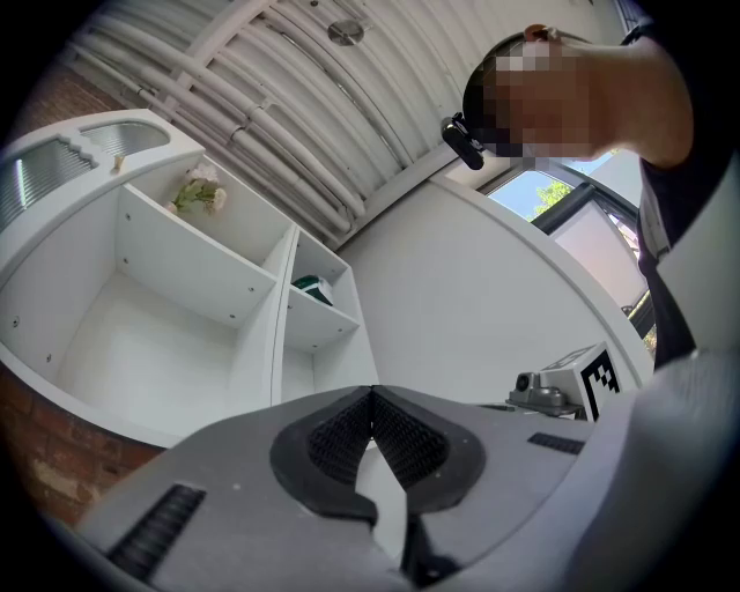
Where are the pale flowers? On the upper shelf of the white cabinet
Which object has the greater depth, the spot at (252, 368) or the spot at (438, 364)? Reply in plain English. From the camera's viewpoint, the farther of the spot at (252, 368) and the spot at (438, 364) is the spot at (438, 364).
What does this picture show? A fisheye view from a gripper shows a mostly empty white shelf unit against a brick wall, a person with a blurred face at the right, and a white ceiling with exposed pipes.
how about the point @ (309, 286), is it farther than 200 mm from the camera Yes.
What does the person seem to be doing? Using a hand-held gripper near a shelf unit
Which one is less deep in the scene, the spot at (346, 179) or the spot at (406, 259)? Reply in plain English. Between the spot at (346, 179) and the spot at (406, 259), the lens is nearest to the spot at (406, 259).
